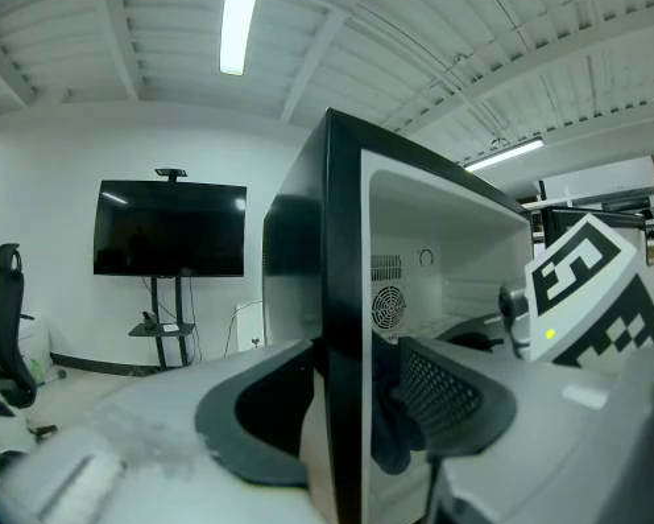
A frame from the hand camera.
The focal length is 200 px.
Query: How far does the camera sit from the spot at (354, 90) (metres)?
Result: 1.63 m
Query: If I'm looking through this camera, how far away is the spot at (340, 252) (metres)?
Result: 0.10 m
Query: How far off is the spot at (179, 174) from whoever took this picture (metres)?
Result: 1.37 m
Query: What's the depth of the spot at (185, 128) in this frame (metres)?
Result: 1.62 m
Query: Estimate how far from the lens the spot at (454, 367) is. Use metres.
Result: 0.06 m
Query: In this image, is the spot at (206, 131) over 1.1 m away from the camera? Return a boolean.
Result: True
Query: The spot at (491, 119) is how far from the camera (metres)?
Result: 1.56 m
